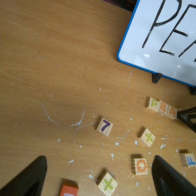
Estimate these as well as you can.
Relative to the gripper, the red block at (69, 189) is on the left.
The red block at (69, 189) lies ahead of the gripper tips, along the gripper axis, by 4.3 centimetres.
